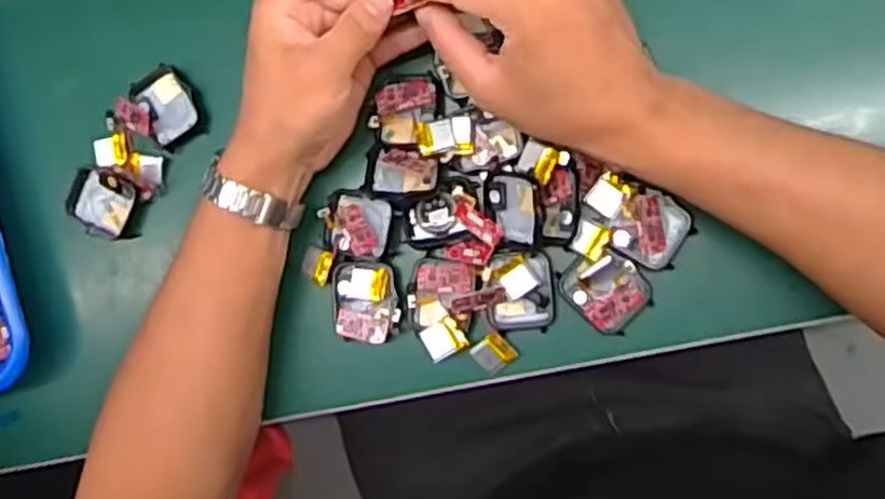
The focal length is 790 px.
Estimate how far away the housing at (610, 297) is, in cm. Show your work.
Edges: (576, 259), (636, 317)
Actual size ≈ 4.5 cm
Size in pixels = √((636 − 576)² + (317 − 259)²) = 83 px
Distance from the camera = focal length × actual size / size in pixels = 790 × 4.5 / 83 = 42.8 cm
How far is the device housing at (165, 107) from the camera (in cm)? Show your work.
Edges: (144, 75), (184, 138)
Actual size ≈ 4.5 cm
Size in pixels = √((184 − 144)² + (138 − 75)²) = 75 px
Distance from the camera = focal length × actual size / size in pixels = 790 × 4.5 / 75 = 47.4 cm
